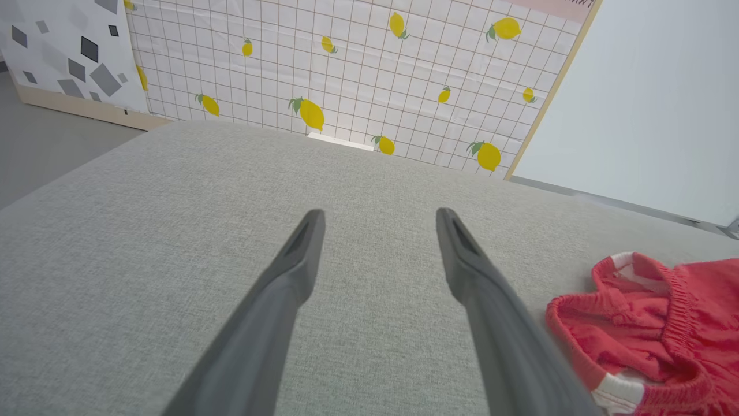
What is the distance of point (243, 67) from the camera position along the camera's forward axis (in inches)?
33.61

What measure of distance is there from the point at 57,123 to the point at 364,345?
4.757ft

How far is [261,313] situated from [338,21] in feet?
2.81

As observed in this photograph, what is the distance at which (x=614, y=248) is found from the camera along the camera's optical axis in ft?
1.05

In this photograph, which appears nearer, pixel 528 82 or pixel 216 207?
pixel 216 207

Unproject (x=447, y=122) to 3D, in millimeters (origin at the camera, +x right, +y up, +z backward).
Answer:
(244, 232, -883)

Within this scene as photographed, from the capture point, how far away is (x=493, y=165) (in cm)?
94.7

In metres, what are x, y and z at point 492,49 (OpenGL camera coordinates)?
(0.334, 0.399, -0.759)

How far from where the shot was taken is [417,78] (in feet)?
2.69

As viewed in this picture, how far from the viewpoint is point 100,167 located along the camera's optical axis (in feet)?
0.94

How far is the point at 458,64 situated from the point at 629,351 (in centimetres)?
77.6

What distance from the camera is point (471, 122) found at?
0.88 m

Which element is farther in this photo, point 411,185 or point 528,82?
point 528,82

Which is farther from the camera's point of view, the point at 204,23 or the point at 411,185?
the point at 204,23

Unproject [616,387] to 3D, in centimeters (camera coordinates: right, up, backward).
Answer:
(15.0, -11.7, -16.1)

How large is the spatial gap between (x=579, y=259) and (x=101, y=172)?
0.50m

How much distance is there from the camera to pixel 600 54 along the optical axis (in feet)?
2.88

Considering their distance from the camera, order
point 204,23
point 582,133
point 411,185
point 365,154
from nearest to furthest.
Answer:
point 411,185
point 365,154
point 204,23
point 582,133

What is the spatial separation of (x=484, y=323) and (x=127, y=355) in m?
0.19

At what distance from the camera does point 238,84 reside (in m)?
0.89

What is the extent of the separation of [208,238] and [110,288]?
68 millimetres

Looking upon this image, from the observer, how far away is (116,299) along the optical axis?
0.17 meters

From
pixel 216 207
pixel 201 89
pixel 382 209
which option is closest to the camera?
pixel 216 207
